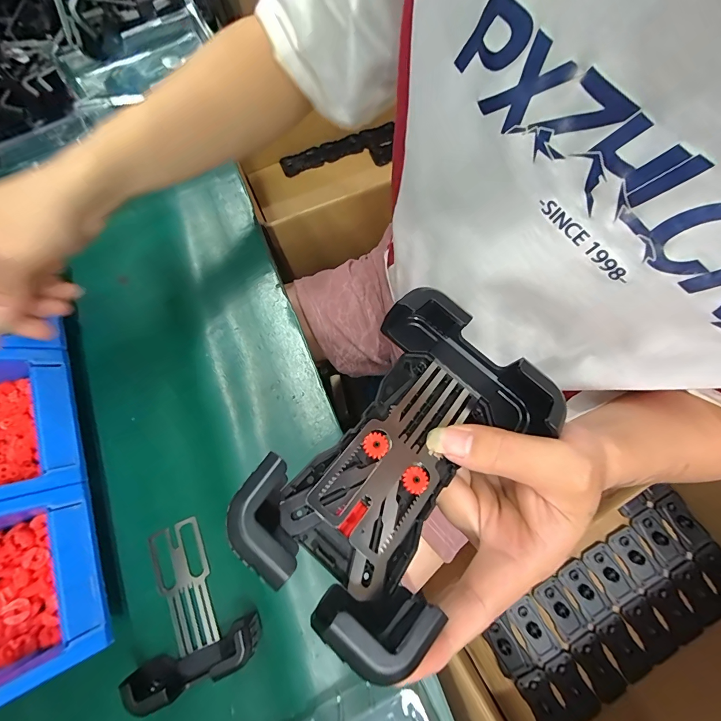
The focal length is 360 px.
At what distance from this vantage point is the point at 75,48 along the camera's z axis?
437 mm

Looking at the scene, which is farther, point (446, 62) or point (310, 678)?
point (310, 678)

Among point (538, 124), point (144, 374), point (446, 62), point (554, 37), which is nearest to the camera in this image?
point (554, 37)

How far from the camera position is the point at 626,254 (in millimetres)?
210

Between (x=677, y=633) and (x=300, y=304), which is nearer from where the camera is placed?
(x=300, y=304)

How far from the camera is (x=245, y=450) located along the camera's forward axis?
33.2cm

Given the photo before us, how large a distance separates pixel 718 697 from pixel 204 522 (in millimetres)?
914

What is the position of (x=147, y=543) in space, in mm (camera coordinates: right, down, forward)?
(-184, 157, 312)

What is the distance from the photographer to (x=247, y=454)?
0.331m

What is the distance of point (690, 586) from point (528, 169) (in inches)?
37.60

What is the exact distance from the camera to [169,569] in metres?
0.306

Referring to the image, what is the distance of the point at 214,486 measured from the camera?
32.3 cm

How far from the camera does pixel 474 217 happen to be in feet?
0.911

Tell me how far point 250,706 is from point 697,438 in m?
0.395

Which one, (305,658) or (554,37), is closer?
(554,37)

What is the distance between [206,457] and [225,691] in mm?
185

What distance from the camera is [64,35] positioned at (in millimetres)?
422

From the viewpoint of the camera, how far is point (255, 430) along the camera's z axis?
33.7cm

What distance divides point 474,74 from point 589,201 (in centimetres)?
10.1

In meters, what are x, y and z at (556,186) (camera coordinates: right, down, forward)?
(0.117, -0.104, 0.216)

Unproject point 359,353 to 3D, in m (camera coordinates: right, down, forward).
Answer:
(-0.002, -0.011, 0.593)

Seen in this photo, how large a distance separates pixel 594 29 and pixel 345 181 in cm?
86.1

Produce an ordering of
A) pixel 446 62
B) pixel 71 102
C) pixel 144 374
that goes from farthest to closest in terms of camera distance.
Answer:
pixel 71 102
pixel 144 374
pixel 446 62
